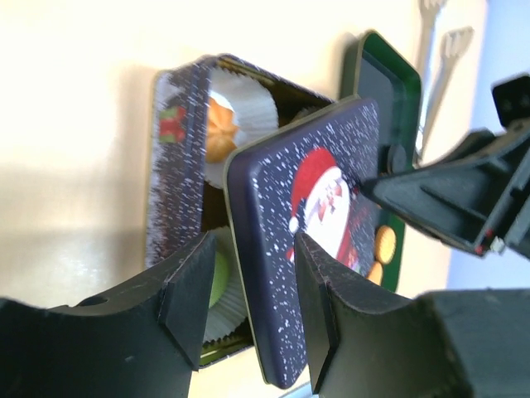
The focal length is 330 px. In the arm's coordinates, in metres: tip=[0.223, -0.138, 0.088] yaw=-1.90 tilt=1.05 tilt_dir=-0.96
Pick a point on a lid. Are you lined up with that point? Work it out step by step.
Lid: pixel (291, 182)
Going straight down, the gripper lands at: (247, 237)
Gap right in the picture: about 0.032 m
Gap up in the picture: about 0.025 m
Picture right, in the arm's axes = (cos(yaw), sin(yaw)) = (cos(-1.90), sin(-1.90)) = (-0.323, -0.946)
Picture up, in the arm's axes = (-sin(yaw), cos(yaw)) = (0.946, -0.323)
Move = gap right * picture right + gap up * picture up = 0.032 * (-0.323, -0.946) + 0.025 * (0.946, -0.323) = (0.013, -0.038) m
New position = tip + move = (0.223, -0.138) + (0.013, -0.038) = (0.236, -0.176) m
Length of the move = sqrt(0.013^2 + (-0.038)^2) = 0.040 m
Lined up (within 0.02 m)? 0.040 >= 0.02, so no
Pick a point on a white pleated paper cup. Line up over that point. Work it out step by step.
White pleated paper cup: pixel (227, 314)
Going straight down, the gripper lands at: (247, 237)
Gap right in the picture: about 0.017 m, ignoring height (the point only appears left of the landing spot because of the viewpoint)
Gap up in the picture: about -0.056 m
Picture right, in the arm's axes = (cos(yaw), sin(yaw)) = (cos(-1.90), sin(-1.90)) = (-0.323, -0.946)
Picture up, in the arm's axes = (-sin(yaw), cos(yaw)) = (0.946, -0.323)
Move = gap right * picture right + gap up * picture up = 0.017 * (-0.323, -0.946) + (-0.056) * (0.946, -0.323) = (-0.058, 0.002) m
New position = tip + move = (0.223, -0.138) + (-0.058, 0.002) = (0.165, -0.136) m
Length of the move = sqrt((-0.058)^2 + 0.002^2) = 0.058 m
Lined up before moving (within 0.02 m)? 0.058 >= 0.02, so no
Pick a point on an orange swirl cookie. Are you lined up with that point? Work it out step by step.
Orange swirl cookie: pixel (221, 130)
Going straight down, the gripper lands at: (247, 237)
Gap right in the picture: about 0.015 m, ignoring height (the point only appears left of the landing spot because of the viewpoint)
Gap up in the picture: about 0.053 m
Picture right, in the arm's axes = (cos(yaw), sin(yaw)) = (cos(-1.90), sin(-1.90)) = (-0.323, -0.946)
Picture up, in the arm's axes = (-sin(yaw), cos(yaw)) = (0.946, -0.323)
Move = gap right * picture right + gap up * picture up = 0.015 * (-0.323, -0.946) + 0.053 * (0.946, -0.323) = (0.045, -0.031) m
New position = tip + move = (0.223, -0.138) + (0.045, -0.031) = (0.268, -0.169) m
Length of the move = sqrt(0.045^2 + (-0.031)^2) = 0.055 m
Lined up (within 0.02 m)? 0.055 >= 0.02, so no
